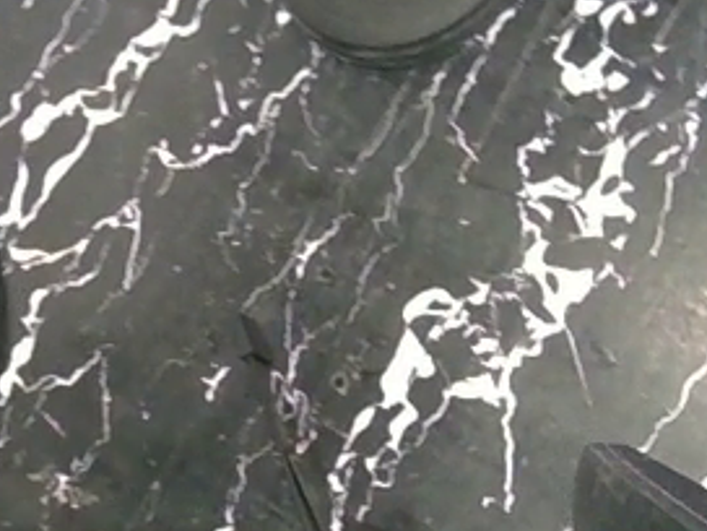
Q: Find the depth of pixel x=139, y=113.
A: 52.1 centimeters.
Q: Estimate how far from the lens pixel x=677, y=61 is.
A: I'd estimate 44.5 centimeters.
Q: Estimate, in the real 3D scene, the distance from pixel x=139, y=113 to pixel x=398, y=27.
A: About 13.2 centimeters, straight-line.
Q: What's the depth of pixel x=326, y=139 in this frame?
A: It's about 48.7 centimeters away.
